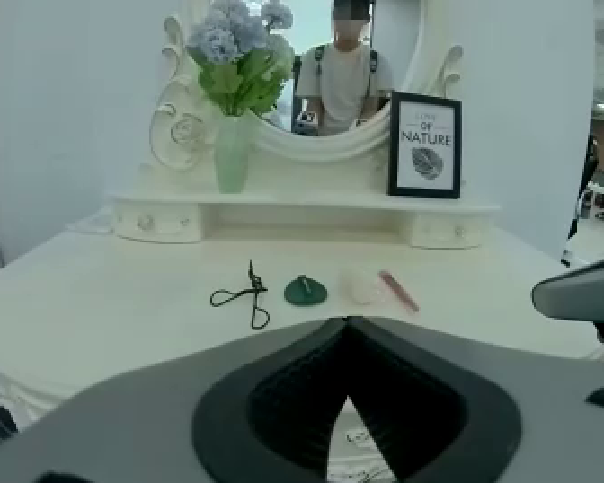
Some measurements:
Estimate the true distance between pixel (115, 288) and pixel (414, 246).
48.7 centimeters
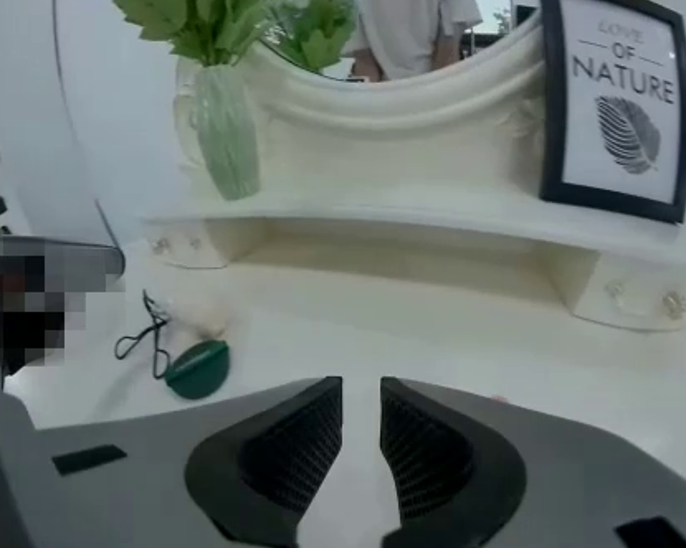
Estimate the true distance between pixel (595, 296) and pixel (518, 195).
11.1 centimeters
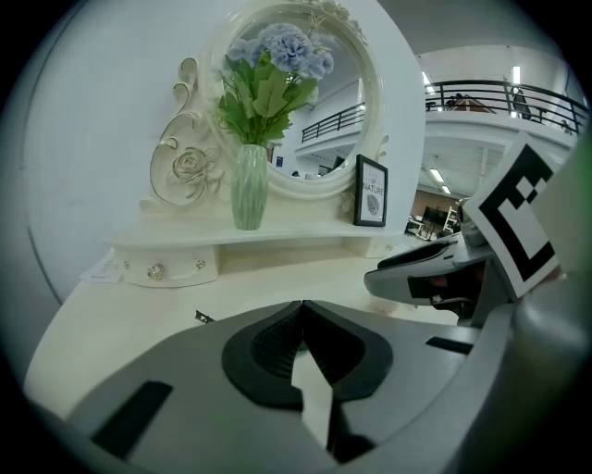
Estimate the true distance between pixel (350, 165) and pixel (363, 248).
25.3 centimeters
